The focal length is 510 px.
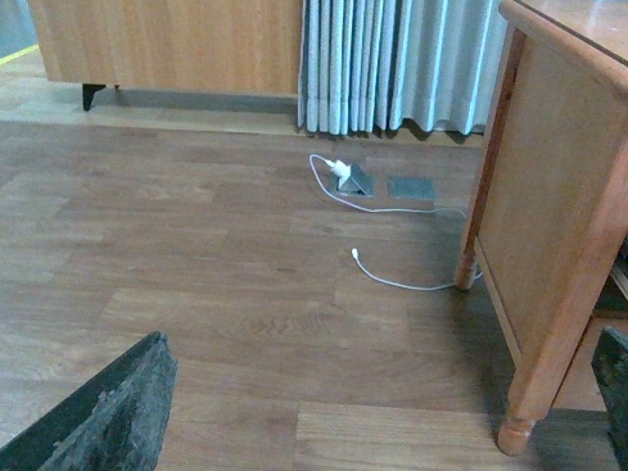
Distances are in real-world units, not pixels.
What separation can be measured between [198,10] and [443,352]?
127.7 centimetres

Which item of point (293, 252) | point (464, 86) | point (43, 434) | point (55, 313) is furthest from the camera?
point (464, 86)

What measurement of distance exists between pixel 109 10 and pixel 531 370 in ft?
5.213

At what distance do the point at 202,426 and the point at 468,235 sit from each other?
565 millimetres

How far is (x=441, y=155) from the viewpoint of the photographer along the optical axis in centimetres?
157.2

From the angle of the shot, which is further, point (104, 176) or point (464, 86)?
point (464, 86)

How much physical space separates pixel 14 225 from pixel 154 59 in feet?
2.529

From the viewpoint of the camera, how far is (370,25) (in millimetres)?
1473

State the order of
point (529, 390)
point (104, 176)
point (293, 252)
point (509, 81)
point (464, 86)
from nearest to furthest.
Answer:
point (529, 390)
point (509, 81)
point (293, 252)
point (104, 176)
point (464, 86)

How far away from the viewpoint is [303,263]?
1069mm

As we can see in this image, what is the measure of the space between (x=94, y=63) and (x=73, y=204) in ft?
2.233

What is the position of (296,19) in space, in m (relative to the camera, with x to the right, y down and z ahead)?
(-0.054, -0.656, 1.576)

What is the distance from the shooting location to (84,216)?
1.202 m

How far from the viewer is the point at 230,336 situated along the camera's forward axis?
2.900 ft

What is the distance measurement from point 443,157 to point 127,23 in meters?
1.064

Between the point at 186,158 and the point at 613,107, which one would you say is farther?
the point at 186,158

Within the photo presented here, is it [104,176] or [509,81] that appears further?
[104,176]

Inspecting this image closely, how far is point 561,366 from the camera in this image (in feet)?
1.866

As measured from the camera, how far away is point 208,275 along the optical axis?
1027mm

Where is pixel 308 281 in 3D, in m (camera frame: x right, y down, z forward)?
(-0.010, 0.092, 1.019)

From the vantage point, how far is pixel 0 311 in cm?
92.6

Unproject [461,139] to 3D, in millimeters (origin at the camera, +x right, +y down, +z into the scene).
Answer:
(489, -318, 1692)

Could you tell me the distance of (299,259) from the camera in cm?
108.2
